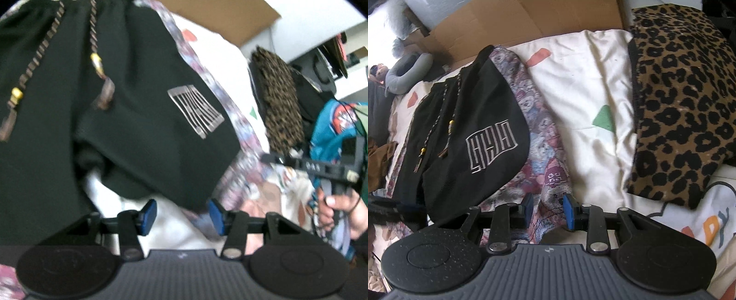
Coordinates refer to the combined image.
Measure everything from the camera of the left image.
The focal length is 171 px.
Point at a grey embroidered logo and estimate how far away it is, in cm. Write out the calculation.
Pixel: (196, 111)
Opposite edges: (174, 88), (215, 130)
Apparent size = √((215 - 174)² + (130 - 88)²) = 59 px
Real size ≈ 8.7 cm
Depth = focal length × real size / apparent size = 171 × 8.7 / 59 = 25.2 cm
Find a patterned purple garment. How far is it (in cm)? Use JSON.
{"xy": [232, 120], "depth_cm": 28.6}
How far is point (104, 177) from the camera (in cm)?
15.4
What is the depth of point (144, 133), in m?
0.183
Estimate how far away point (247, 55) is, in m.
0.458
